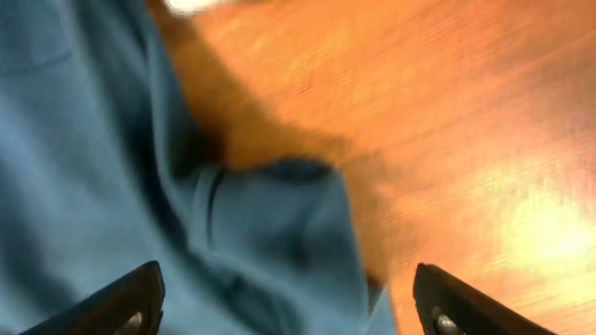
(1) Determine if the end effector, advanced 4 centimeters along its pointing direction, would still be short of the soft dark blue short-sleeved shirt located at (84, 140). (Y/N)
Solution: Y
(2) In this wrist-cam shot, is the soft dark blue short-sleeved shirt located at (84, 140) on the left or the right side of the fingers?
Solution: left
